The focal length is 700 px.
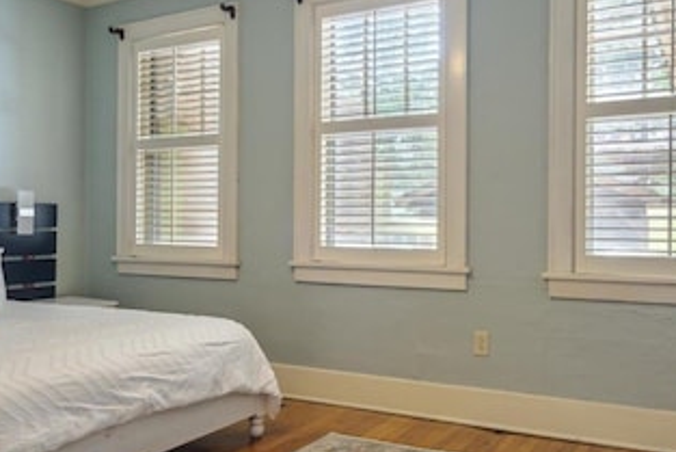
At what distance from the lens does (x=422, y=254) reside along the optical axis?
366 centimetres

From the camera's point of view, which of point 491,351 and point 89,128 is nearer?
point 491,351

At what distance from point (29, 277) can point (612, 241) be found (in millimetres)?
3486

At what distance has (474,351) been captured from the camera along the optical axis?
3.53m

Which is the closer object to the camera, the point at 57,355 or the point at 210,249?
the point at 57,355

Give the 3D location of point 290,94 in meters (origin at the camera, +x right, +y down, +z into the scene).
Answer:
(-0.28, -0.76, 4.05)

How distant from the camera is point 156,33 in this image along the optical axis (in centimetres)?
459

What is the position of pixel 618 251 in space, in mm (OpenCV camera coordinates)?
(1255, 114, 3176)

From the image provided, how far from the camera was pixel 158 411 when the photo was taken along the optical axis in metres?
2.73

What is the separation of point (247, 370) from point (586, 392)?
155 centimetres

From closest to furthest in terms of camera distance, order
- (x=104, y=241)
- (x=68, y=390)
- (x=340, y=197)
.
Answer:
(x=68, y=390)
(x=340, y=197)
(x=104, y=241)

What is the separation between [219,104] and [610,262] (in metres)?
2.44

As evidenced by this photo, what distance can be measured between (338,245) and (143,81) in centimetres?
186

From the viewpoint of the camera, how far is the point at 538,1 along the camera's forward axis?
3335mm

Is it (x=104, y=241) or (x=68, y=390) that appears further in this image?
(x=104, y=241)

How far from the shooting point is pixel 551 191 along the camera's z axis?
330cm

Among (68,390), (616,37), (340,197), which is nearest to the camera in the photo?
(68,390)

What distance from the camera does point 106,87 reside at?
4.85m

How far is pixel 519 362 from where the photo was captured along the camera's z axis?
3.41 m

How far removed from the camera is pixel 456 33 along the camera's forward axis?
3.53 m

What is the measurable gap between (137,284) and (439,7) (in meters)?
2.64

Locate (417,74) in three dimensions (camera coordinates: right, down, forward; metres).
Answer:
(0.41, -0.79, 3.67)

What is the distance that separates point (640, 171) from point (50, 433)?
2581mm
